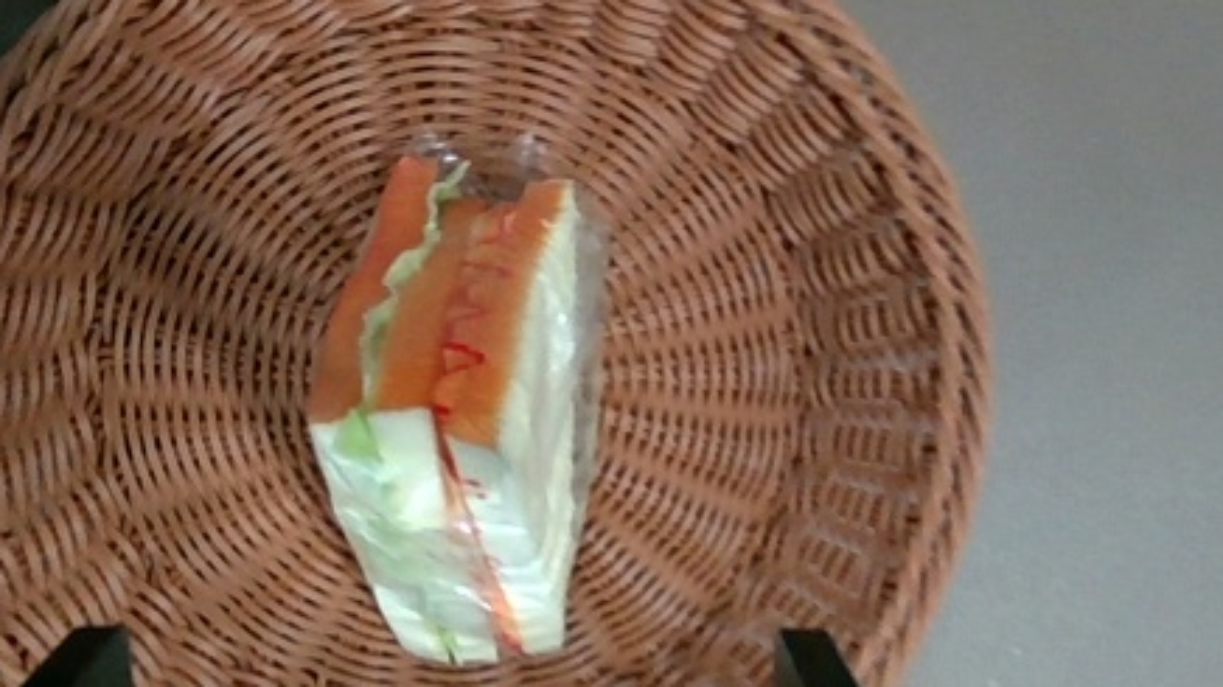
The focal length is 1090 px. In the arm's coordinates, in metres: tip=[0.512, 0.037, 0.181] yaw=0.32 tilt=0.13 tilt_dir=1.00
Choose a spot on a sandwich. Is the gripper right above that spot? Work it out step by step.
Sandwich: at (455, 413)
Going straight down, the gripper lands at: (451, 521)
Error right in the image ~ 0.002 m
Error up in the image ~ 0.027 m
Image right, in the arm's axes = (cos(yaw), sin(yaw)) = (cos(0.32), sin(0.32)) = (0.949, 0.315)
Image up, in the arm's axes = (-sin(yaw), cos(yaw)) = (-0.315, 0.949)
Move = error right * image right + error up * image up = 0.002 * (0.949, 0.315) + 0.027 * (-0.315, 0.949) = (-0.007, 0.026) m
New position = tip + move = (0.512, 0.037) + (-0.007, 0.026) = (0.505, 0.063) m
Distance to move = sqrt((-0.007)**2 + 0.026**2) = 0.027 m
Lined up (within 0.02 m)? 0.027 >= 0.02, so no
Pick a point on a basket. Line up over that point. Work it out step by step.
Basket: at (873, 175)
Going straight down, the gripper lands at: (451, 521)
Error right in the image ~ 0.118 m
Error up in the image ~ 0.075 m
Image right, in the arm's axes = (cos(yaw), sin(yaw)) = (cos(0.32), sin(0.32)) = (0.949, 0.315)
Image up, in the arm's axes = (-sin(yaw), cos(yaw)) = (-0.315, 0.949)
Move = error right * image right + error up * image up = 0.118 * (0.949, 0.315) + 0.075 * (-0.315, 0.949) = (0.088, 0.108) m
New position = tip + move = (0.512, 0.037) + (0.088, 0.108) = (0.600, 0.145) m
Distance to move = sqrt(0.088**2 + 0.108**2) = 0.139 m
Lined up already (within 0.02 m)? 0.139 >= 0.02, so no
